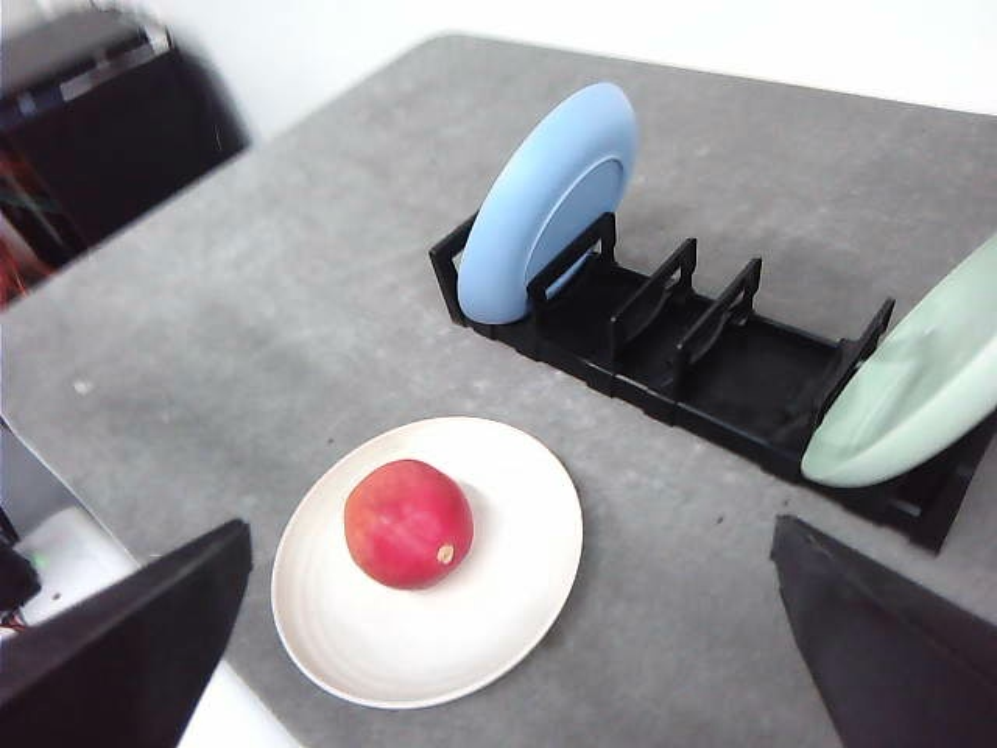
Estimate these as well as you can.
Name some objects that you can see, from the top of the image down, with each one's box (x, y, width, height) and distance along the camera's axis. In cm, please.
- blue plate: [458, 83, 179, 241], 46.7 cm
- black dish rack: [430, 213, 567, 339], 51.0 cm
- light green plate: [802, 235, 195, 253], 32.8 cm
- white plate: [271, 418, 312, 291], 43.6 cm
- red apple: [344, 460, 130, 129], 42.0 cm

